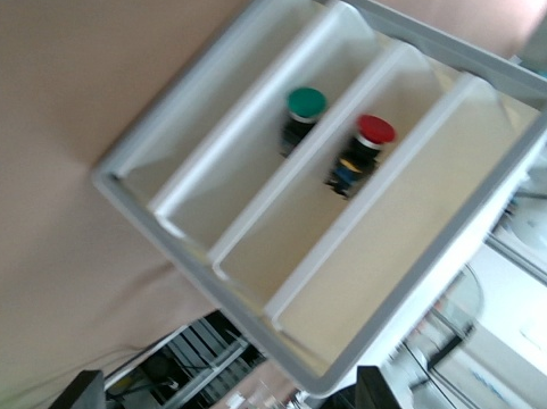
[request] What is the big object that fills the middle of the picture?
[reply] It is a white tray with a grey rim, divided into long compartments.
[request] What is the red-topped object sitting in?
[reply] A compartment of the divided tray.
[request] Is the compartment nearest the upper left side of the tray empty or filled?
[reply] It looks empty.
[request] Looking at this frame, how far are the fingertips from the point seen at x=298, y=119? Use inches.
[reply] 11.7 in
